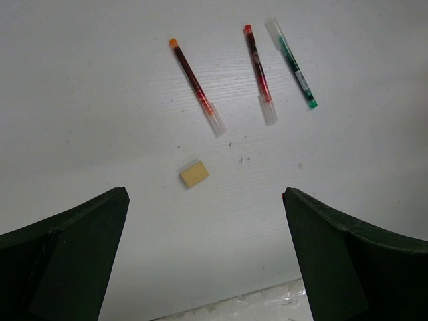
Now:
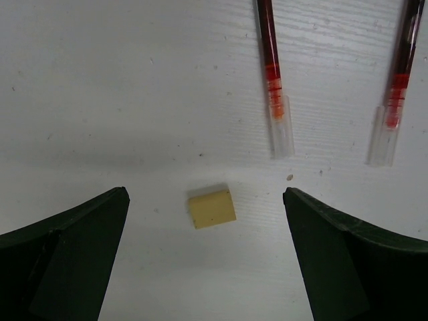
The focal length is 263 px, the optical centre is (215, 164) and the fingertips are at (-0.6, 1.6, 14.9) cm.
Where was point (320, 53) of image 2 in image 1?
[220, 79]
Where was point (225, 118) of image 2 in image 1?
[184, 123]
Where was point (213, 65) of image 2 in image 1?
[170, 100]
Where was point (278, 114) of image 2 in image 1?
[210, 112]
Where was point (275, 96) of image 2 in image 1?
[205, 104]
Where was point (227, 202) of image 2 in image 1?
[202, 168]
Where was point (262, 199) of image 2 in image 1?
[219, 160]
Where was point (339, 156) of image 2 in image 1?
[250, 125]
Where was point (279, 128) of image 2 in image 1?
[214, 120]
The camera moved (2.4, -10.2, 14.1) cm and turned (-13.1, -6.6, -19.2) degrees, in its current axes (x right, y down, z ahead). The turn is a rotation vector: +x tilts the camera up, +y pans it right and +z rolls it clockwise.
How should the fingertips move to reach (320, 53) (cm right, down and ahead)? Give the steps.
Same point in image 1: (220, 79)
Lens distortion: small
With the camera's turn undone = (220, 79) rotated by (13.1, 6.6, 19.2) degrees = (294, 18)
Disparity in y = 18 - 53 = -35 px
Pixels from centre = 18 - 164 = -146 px
Depth = (focal length * move down - pixels from centre * move ahead) / disparity = (263 * (-10.2) - (-146) * 14.1) / (-35) = (-2682.6 - (-2058.6)) / (-35) = -624 / (-35) = 17.8 cm
Right of the camera = (x - centre x) * depth / focal length = (320 - 215) * 17.8 / 263 = 7.1 cm
Down from the camera = (y - centre y) * depth / focal length = (53 - 164) * 17.8 / 263 = -7.5 cm
Offset = (right, down, depth) - fingertips = (7.1, -7.5, 17.8) - (-0.6, 1.6, 14.9) = (7.7, -9.1, 2.9) cm
Would the fingertips close on that exact spot? no
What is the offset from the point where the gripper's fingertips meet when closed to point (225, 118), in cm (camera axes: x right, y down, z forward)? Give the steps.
Same point in image 1: (184, 123)
Lens distortion: small
With the camera's turn undone = (184, 123) rotated by (13.1, 6.6, 19.2) degrees = (240, 56)
Disparity in y = 56 - 118 = -62 px
Pixels from centre = 56 - 164 = -108 px
Depth = (focal length * move down - pixels from centre * move ahead) / disparity = (263 * (-10.2) - (-108) * 14.1) / (-62) = (-2682.6 - (-1522.8)) / (-62) = -1159.8 / (-62) = 18.7 cm
Right of the camera = (x - centre x) * depth / focal length = (225 - 215) * 18.7 / 263 = 0.7 cm
Down from the camera = (y - centre y) * depth / focal length = (118 - 164) * 18.7 / 263 = -3.3 cm
Offset = (right, down, depth) - fingertips = (0.7, -3.3, 18.7) - (-0.6, 1.6, 14.9) = (1.3, -4.9, 3.8) cm
Would the fingertips close on that exact spot? no
